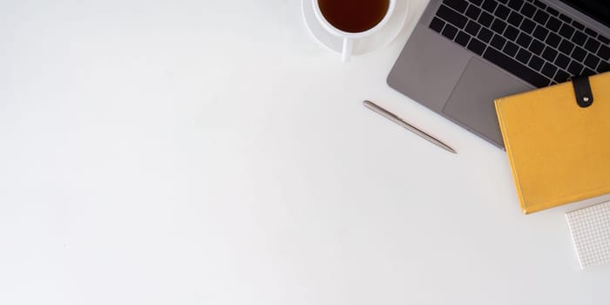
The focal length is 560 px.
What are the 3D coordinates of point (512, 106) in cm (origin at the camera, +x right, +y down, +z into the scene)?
(30, -7, 81)

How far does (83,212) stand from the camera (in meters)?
0.91

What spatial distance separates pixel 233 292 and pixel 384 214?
0.87 ft

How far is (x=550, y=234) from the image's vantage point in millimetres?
852

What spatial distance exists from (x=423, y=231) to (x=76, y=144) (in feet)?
1.87

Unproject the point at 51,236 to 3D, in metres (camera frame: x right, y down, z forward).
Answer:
(-0.41, 0.14, 0.91)

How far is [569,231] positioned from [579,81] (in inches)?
8.9

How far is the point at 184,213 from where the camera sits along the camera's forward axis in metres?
0.89

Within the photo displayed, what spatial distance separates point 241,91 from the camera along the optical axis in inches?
34.9

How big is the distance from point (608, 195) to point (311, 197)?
0.45 metres

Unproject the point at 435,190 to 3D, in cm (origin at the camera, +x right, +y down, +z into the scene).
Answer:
(20, 6, 86)

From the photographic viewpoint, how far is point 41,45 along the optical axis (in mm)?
918

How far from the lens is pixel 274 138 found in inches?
34.7

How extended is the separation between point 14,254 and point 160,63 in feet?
1.30

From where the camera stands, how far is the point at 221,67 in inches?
35.1

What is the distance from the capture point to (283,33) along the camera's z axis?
887 millimetres

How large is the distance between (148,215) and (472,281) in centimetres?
52

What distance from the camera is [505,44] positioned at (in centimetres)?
84
